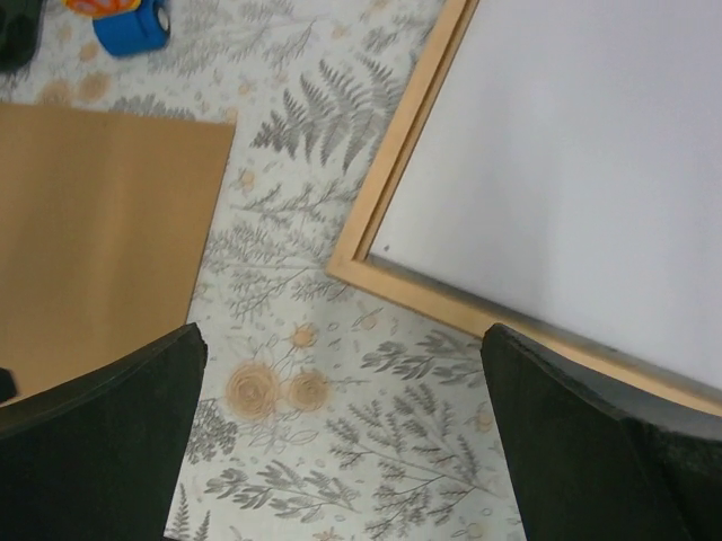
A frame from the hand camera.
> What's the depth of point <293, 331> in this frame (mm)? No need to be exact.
approximately 351 millimeters
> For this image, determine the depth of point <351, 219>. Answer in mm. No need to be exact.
approximately 341 millimeters
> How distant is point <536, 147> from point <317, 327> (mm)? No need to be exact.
approximately 201 millimeters
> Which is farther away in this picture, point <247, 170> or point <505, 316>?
point <247, 170>
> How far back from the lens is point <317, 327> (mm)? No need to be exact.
approximately 348 millimeters
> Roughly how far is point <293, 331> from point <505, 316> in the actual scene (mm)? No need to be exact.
approximately 147 millimeters
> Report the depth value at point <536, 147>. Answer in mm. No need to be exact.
approximately 348 millimeters
